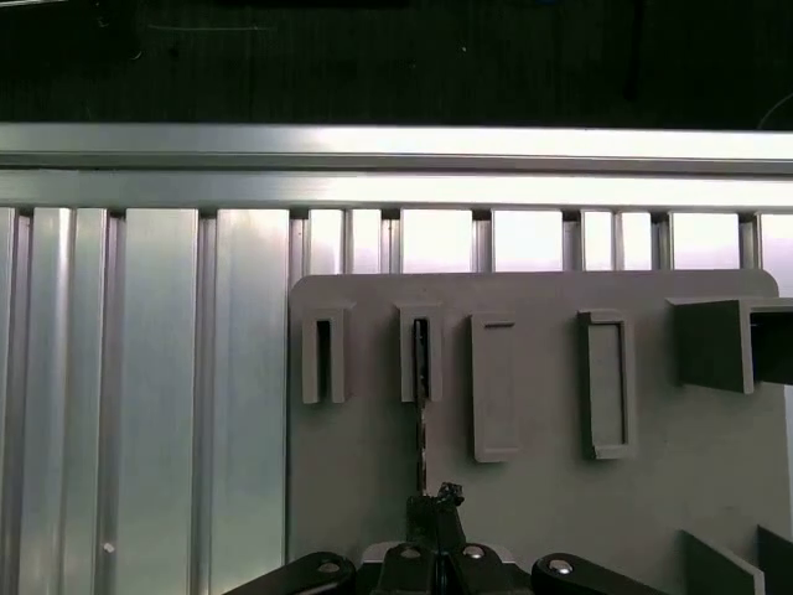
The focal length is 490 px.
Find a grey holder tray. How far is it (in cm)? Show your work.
Location: (579, 436)
Edges: (289, 431), (784, 431)
Apparent size = 784 - 289 = 495 px
Real size ~ 20.9 cm
Distance = focal length * real size / apparent size = 490 * 20.9 / 495 = 20.7 cm
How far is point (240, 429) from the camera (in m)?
0.21
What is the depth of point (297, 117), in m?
1.01
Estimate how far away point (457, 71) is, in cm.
102.5
